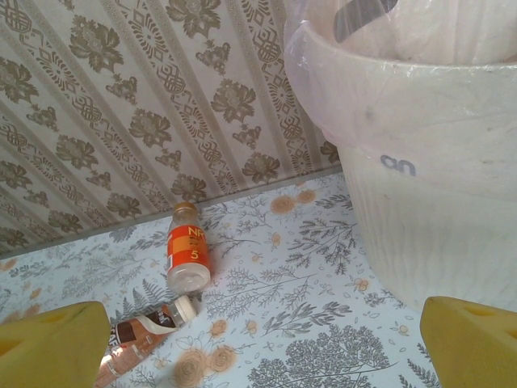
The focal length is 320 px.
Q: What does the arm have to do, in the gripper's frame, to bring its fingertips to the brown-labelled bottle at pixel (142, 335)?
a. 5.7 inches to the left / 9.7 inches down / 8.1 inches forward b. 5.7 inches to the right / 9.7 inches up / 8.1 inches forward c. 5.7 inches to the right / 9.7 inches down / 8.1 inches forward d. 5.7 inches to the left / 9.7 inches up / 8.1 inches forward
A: a.
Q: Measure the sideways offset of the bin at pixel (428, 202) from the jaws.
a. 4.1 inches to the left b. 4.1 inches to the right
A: b.
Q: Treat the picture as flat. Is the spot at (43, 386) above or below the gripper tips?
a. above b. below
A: b.
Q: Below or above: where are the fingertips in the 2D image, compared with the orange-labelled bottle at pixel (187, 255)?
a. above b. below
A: b.
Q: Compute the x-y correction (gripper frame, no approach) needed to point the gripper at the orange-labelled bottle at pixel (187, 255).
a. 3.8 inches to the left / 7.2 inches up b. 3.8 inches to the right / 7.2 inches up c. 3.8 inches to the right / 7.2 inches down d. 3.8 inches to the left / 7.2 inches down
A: d.
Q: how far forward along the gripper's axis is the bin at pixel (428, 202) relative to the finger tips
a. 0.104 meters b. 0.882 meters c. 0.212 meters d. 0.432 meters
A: a.
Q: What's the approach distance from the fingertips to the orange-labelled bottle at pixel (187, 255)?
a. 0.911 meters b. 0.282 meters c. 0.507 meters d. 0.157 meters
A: b.
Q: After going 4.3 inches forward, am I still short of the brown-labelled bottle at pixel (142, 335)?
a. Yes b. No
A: a.
